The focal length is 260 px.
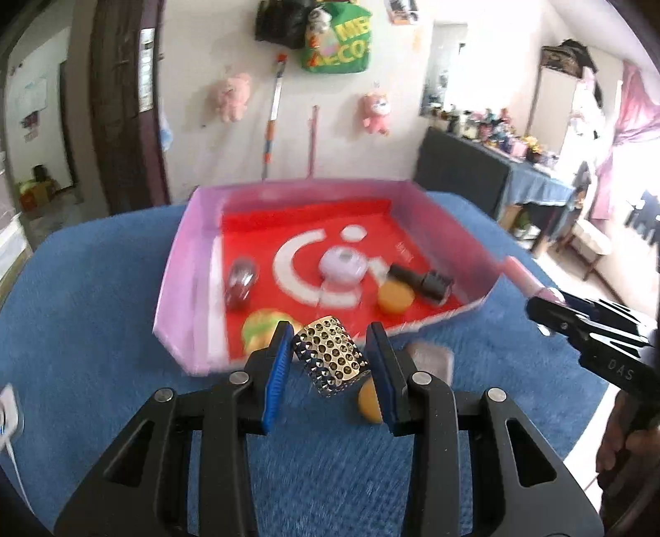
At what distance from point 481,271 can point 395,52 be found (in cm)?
140.3

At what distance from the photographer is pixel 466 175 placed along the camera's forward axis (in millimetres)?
1157

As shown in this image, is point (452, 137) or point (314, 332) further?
point (452, 137)

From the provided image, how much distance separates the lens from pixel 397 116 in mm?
1268

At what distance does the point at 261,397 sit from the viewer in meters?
0.070

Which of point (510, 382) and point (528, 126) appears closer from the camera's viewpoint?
point (510, 382)

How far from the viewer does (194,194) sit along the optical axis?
0.902ft

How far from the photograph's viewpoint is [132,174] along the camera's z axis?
58.7 cm

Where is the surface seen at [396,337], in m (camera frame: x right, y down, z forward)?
(0.061, 0.063, 0.224)

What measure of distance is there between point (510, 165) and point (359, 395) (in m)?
1.243

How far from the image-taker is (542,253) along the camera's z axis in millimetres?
1681

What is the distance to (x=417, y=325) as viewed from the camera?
201mm

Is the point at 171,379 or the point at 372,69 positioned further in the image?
the point at 372,69

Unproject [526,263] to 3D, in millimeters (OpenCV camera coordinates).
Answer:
(352, -7, 361)

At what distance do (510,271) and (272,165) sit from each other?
4.232 feet

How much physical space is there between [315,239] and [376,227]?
0.320 feet

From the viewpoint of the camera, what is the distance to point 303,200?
0.344 m

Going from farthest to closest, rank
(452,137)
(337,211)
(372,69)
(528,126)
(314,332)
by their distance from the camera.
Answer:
1. (528,126)
2. (452,137)
3. (372,69)
4. (337,211)
5. (314,332)

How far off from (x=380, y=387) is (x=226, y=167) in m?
1.354

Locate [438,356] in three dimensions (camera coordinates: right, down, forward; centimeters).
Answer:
(9.5, 7.7, 20.0)

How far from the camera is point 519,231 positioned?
1.824m

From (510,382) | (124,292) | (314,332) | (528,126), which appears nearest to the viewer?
(314,332)

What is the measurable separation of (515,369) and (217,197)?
413 mm
